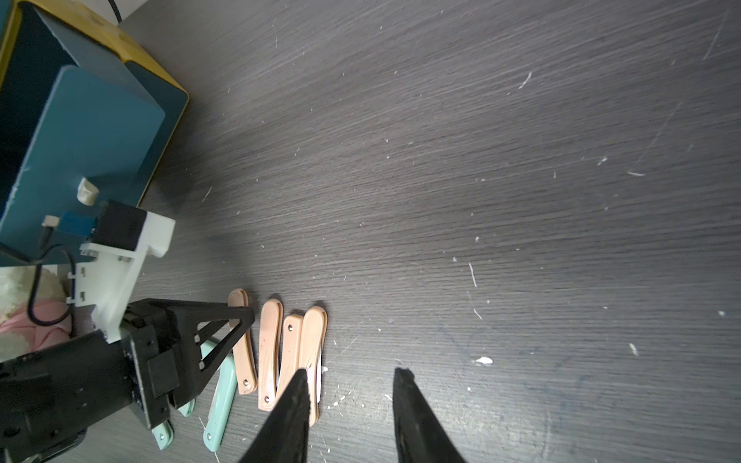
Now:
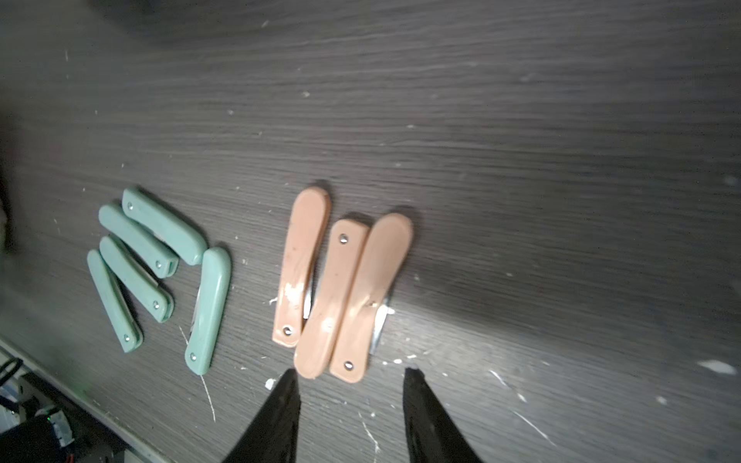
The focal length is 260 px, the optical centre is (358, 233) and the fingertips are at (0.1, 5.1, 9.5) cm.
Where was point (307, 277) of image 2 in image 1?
[274, 357]
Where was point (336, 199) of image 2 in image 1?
[285, 303]
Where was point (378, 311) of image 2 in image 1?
[317, 371]
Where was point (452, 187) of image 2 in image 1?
[341, 285]
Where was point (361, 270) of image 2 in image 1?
[302, 345]
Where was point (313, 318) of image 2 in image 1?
[280, 384]
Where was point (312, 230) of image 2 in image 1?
[273, 326]
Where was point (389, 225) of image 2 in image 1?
[311, 314]
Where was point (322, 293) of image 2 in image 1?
[283, 366]
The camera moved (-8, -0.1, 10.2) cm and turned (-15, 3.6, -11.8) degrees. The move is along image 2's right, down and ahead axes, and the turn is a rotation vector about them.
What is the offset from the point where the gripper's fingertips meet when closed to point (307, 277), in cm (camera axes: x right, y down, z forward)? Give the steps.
Same point in image 1: (274, 357)
Lens distortion: small
With the camera's turn undone = (274, 357) rotated by (15, -3.6, 11.8) degrees = (247, 264)
Disparity in x = 247 - 307 = -60 px
Pixels from centre = 247 - 358 = -111 px
Depth = (focal length * move right - pixels from centre * move ahead) / disparity = (260 * (-8) - (-111) * 10.2) / (-60) = (-2080 - (-1132.2)) / (-60) = -947.8 / (-60) = 15.8 cm
Right of the camera ≈ -3.1 cm
Down from the camera ≈ 2.5 cm
Offset = (right, down, depth) - fingertips = (-3.1, 2.5, 15.8) - (0.1, 5.1, 9.5) = (-3.2, -2.6, 6.3) cm
Would closing now pinch that exact spot? no
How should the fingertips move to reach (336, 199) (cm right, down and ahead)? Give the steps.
Same point in image 1: (285, 303)
Lens distortion: small
With the camera's turn undone = (285, 303) rotated by (15, -3.6, 11.8) degrees = (264, 217)
Disparity in x = 264 - 336 = -72 px
Pixels from centre = 264 - 358 = -94 px
Depth = (focal length * move right - pixels from centre * move ahead) / disparity = (260 * (-8) - (-94) * 10.2) / (-72) = (-2080 - (-958.8)) / (-72) = -1121.2 / (-72) = 15.6 cm
Right of the camera = (x - centre x) * depth / focal length = (336 - 358) * 15.6 / 260 = -1.3 cm
Down from the camera = (y - centre y) * depth / focal length = (199 - 233) * 15.6 / 260 = -2.0 cm
Offset = (right, down, depth) - fingertips = (-1.3, -2.0, 15.6) - (0.1, 5.1, 9.5) = (-1.4, -7.1, 6.1) cm
Would closing now pinch that exact spot? no
